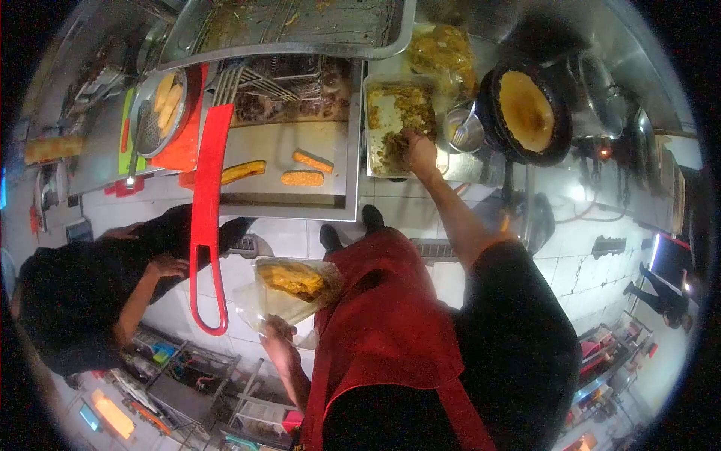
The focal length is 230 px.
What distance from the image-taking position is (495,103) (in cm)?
47.3

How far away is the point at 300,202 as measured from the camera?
0.551 m

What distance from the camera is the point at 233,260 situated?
142.9 centimetres

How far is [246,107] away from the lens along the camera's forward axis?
0.528 meters

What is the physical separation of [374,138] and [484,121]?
33.6 centimetres

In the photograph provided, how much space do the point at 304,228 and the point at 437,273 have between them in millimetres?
898

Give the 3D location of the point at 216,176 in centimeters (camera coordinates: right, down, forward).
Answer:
(-12.3, -4.5, 17.5)

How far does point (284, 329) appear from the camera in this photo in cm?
43.0

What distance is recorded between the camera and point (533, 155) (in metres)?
0.499

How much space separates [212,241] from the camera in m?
0.174

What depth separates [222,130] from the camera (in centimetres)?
17.3

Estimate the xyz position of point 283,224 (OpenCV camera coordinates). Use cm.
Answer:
(-46.8, -1.5, 145.3)

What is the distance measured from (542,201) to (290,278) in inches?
45.31

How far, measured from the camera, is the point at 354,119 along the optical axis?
1.413 feet

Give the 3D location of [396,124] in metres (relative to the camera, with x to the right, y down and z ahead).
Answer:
(0.121, -0.306, 0.640)
